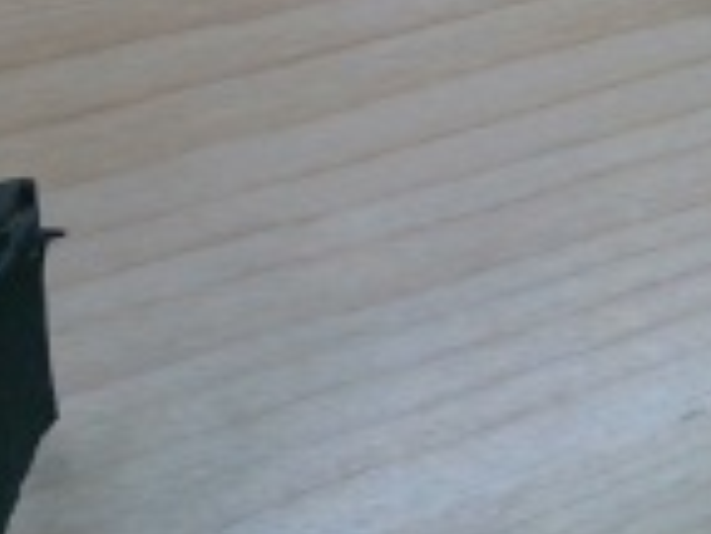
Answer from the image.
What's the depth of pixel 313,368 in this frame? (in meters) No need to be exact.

0.14 meters.

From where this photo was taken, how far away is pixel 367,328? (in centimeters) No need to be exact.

15 centimeters.

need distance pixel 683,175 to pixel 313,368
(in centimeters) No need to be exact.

7 centimeters.

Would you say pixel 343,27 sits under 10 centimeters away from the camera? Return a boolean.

False

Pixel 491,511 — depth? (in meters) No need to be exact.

0.14 meters.

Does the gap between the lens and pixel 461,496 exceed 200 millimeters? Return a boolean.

False

